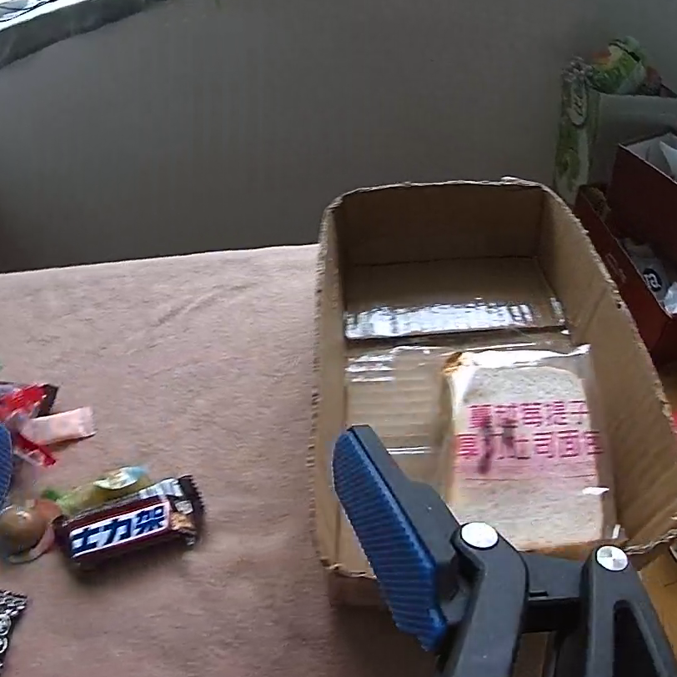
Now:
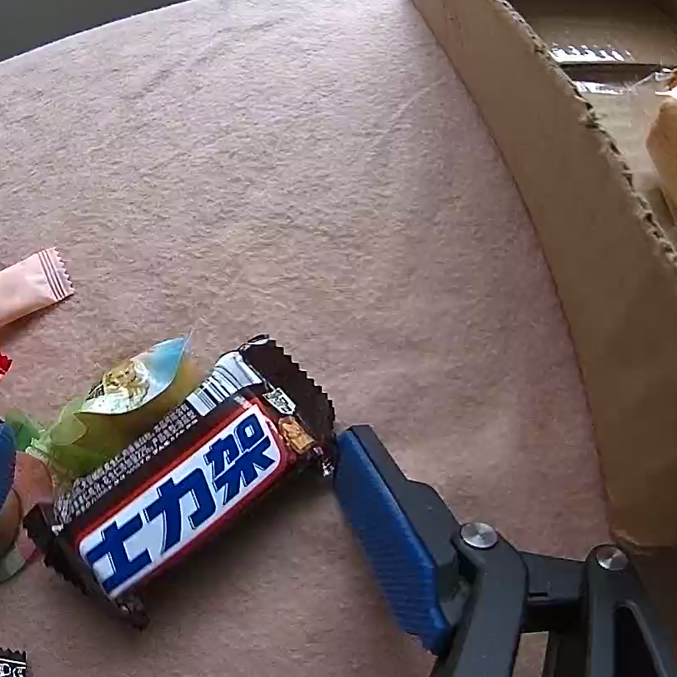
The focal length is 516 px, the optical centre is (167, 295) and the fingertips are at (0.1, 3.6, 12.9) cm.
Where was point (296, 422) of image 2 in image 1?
[186, 516]
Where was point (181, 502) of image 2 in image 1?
[118, 528]
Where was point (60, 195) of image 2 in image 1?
[98, 378]
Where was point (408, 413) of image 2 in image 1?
[234, 520]
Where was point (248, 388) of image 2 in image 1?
[169, 495]
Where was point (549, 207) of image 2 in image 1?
[331, 432]
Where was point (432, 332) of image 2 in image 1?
[260, 486]
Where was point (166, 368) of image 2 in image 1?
[133, 476]
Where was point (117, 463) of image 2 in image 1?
[97, 508]
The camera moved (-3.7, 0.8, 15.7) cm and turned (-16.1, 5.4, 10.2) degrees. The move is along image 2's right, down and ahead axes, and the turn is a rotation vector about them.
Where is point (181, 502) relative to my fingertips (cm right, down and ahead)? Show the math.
Same point in image 1: (118, 528)
Lens distortion: too large to triangulate
Estimated depth ≈ 10.5 cm
Right of the camera ≈ 0.3 cm
Down from the camera ≈ 4.5 cm
Offset = (right, down, depth) − fingertips = (0.3, 4.5, 10.5) − (0.1, 3.6, 12.9) = (0.2, 0.9, -2.4) cm
Between the fingers? maybe
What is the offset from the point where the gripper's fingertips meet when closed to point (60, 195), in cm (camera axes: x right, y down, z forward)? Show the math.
Same point in image 1: (98, 378)
Lens distortion: too large to triangulate
Estimated depth ≈ 19.8 cm
Right of the camera = (x − centre x) × depth ÷ focal length = (60 − 167) × 19.8 ÷ 516 = -4.1 cm
Down from the camera = (y − centre y) × depth ÷ focal length = (195 − 295) × 19.8 ÷ 516 = -3.8 cm
Offset = (right, down, depth) − fingertips = (-4.1, -3.8, 19.8) − (0.1, 3.6, 12.9) = (-4.2, -7.4, 6.9) cm
Between the fingers? no
